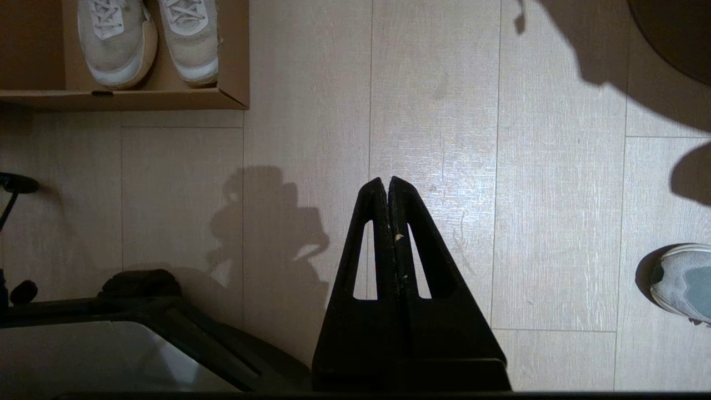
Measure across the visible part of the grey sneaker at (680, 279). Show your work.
Real span ≈ 10.4 cm
Opposite edges: (680, 245), (680, 314)
Span in pixels = 314 − 245 = 69 px
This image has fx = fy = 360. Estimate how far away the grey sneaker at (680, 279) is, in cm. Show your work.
Depth = focal length × real span ÷ span in pixels = 360 × 10.4 ÷ 69 = 54.3 cm
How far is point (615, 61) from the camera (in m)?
0.552
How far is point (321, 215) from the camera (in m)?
0.586
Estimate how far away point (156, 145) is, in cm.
58.8
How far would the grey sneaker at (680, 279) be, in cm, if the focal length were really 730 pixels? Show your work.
Depth = focal length × real span ÷ span in pixels = 730 × 10.4 ÷ 69 = 110.0 cm
